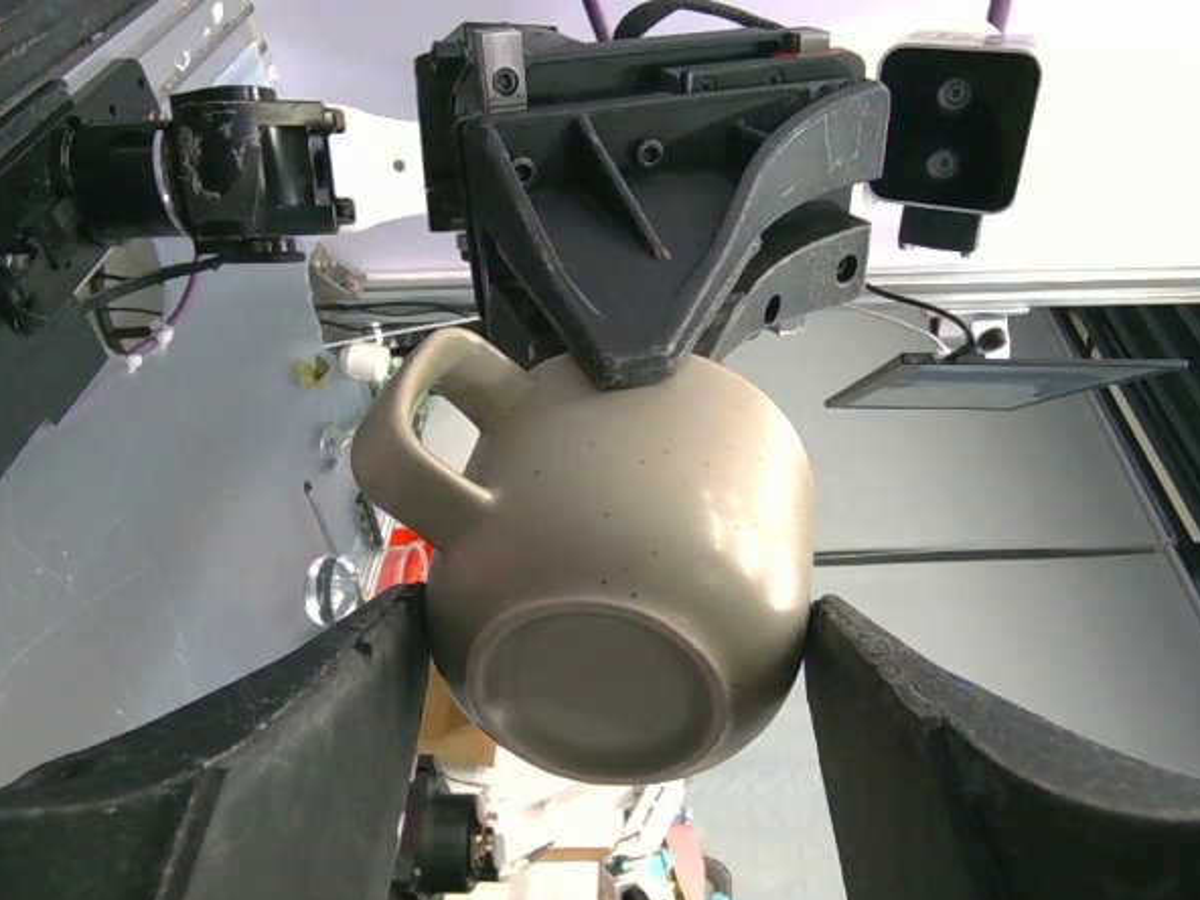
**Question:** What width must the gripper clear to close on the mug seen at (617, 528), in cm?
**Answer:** 5.6 centimetres

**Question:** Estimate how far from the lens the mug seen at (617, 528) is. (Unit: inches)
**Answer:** 4.7 inches

